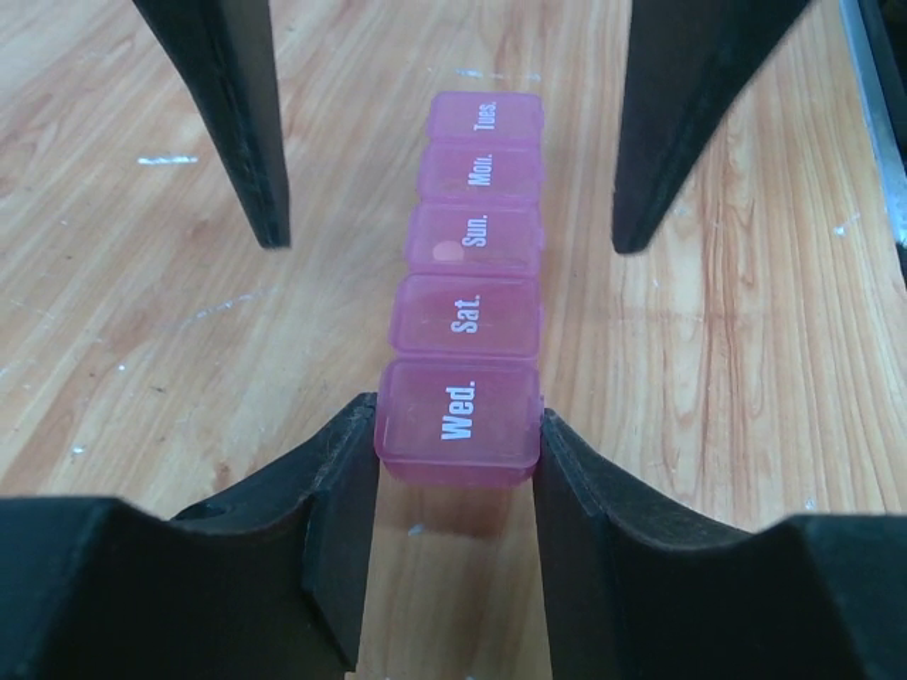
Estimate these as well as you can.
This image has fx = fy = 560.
To grasp the pink pill box located at <458, 424>, what opening width is needed? Tell me briefly. Answer: Best guess: 3.8cm.
How far does the pink pill box located at <458, 424> lie from the point of view of this shot? Answer in a sentence. Answer: It's 12.8cm away.
